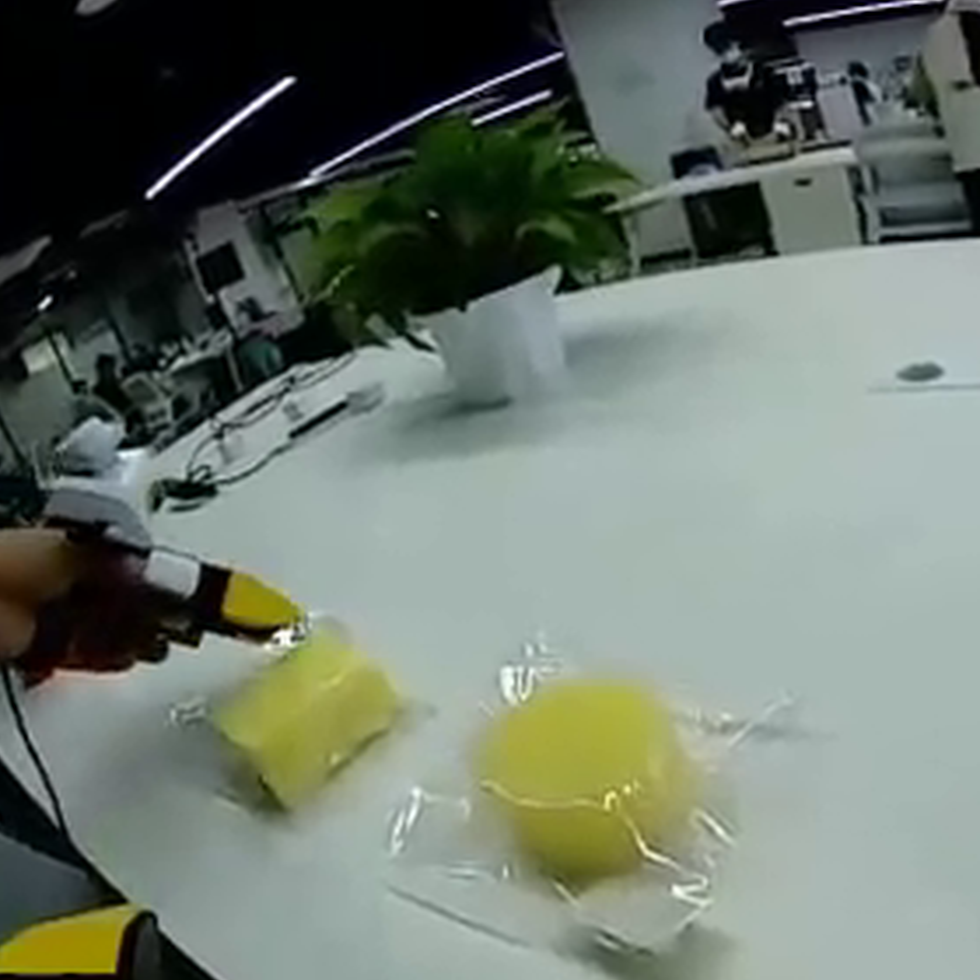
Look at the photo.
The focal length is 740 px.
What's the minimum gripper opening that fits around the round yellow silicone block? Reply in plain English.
Side to side, the width of the round yellow silicone block is about 2.8in.

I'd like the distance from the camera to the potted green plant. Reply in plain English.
Along the camera's viewing axis, the potted green plant is 27.3in out.

